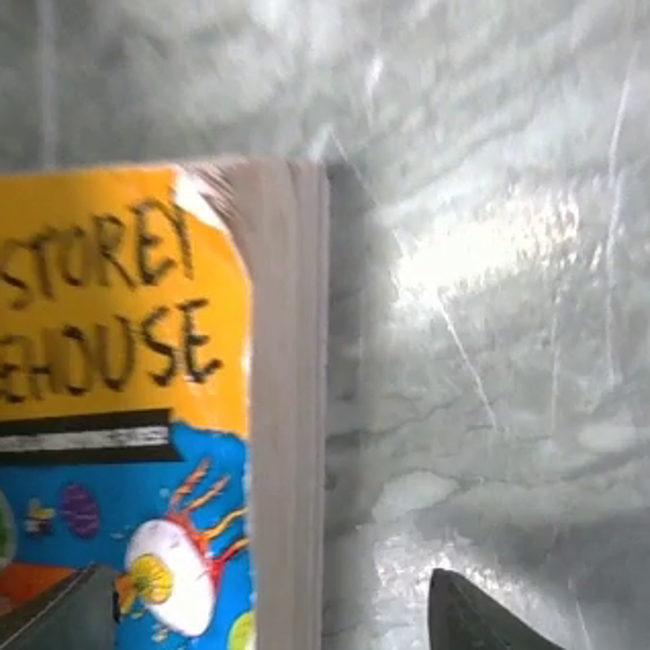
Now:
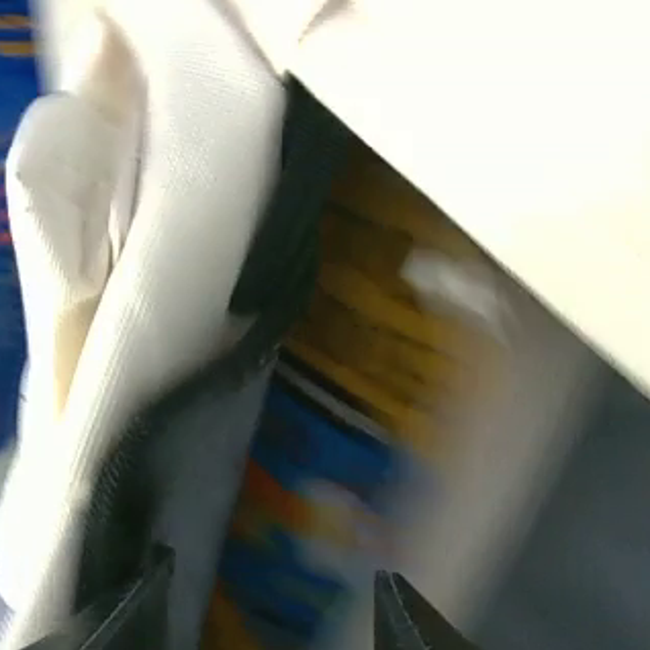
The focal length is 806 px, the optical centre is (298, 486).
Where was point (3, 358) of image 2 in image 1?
out of view
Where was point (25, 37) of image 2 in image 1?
out of view
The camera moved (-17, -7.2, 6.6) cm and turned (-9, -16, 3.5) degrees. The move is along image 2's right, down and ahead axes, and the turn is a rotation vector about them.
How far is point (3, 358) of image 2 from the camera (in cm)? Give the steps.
Same point in image 1: out of view, so can't triangulate
Depth by eye: about 47.5 cm
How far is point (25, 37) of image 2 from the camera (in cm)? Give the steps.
Same point in image 1: out of view, so can't triangulate
Depth by eye: about 32.0 cm
